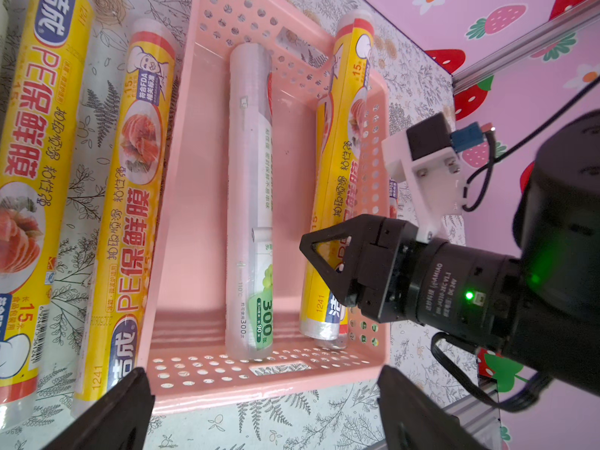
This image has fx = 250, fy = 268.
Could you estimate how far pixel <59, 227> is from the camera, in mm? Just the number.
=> 165
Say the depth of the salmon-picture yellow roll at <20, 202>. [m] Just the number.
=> 0.144
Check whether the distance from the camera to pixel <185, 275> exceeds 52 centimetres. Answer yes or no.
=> no
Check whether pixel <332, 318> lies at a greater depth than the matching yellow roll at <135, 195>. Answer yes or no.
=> yes
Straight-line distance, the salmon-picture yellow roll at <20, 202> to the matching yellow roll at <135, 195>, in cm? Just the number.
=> 6.9
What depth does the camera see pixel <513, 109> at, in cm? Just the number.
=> 65.5
